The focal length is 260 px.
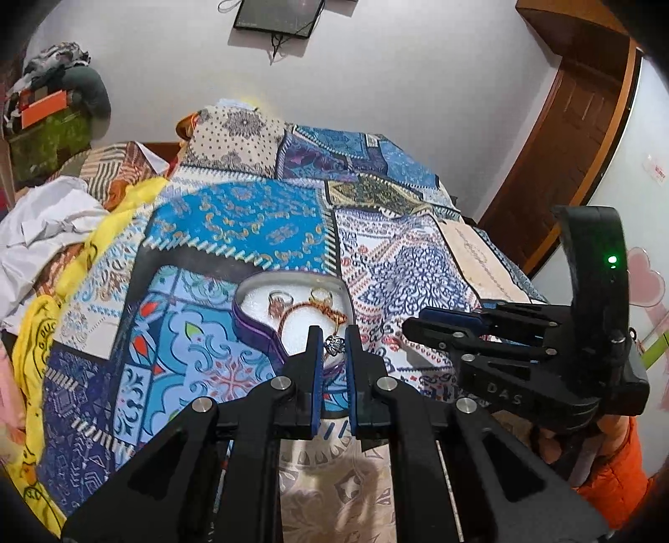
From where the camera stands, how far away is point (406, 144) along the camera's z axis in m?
1.542

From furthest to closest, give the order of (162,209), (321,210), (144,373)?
(321,210), (162,209), (144,373)

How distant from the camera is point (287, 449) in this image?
0.134 m

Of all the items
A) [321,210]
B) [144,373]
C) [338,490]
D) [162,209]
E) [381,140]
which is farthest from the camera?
[381,140]

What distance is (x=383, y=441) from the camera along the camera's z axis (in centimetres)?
12.8

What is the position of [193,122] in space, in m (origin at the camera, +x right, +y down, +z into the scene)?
(-0.351, -0.364, 0.488)

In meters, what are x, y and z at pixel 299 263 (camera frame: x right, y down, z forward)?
(-0.039, -0.006, 0.279)

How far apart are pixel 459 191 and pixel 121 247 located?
2.259 meters

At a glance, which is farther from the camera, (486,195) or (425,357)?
(486,195)

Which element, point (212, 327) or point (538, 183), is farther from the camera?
point (538, 183)

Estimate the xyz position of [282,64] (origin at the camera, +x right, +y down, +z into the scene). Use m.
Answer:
(-0.279, -1.080, 1.015)

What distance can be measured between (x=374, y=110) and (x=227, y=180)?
124.3cm

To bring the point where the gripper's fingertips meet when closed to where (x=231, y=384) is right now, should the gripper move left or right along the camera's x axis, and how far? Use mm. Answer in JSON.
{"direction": "left", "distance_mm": 73}

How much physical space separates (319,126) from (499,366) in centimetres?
154.1

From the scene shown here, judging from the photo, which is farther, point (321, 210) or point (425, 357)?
point (321, 210)

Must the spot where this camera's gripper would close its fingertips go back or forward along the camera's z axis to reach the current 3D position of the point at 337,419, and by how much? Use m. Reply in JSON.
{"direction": "forward", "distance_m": 0.030}

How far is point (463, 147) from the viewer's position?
5.312 ft

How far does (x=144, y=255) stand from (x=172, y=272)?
4.8cm

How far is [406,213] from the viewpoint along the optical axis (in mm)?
451

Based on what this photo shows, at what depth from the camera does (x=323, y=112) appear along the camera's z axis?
1.284 meters

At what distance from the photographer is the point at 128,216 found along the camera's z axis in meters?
0.292

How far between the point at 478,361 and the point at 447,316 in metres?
0.077

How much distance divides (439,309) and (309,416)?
0.503ft

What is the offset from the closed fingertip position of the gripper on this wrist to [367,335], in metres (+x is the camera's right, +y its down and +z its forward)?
(0.029, 0.023, 0.090)

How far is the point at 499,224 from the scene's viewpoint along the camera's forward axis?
1870mm

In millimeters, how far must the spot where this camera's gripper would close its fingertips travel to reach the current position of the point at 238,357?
91

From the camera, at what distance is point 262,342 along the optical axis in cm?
17.9
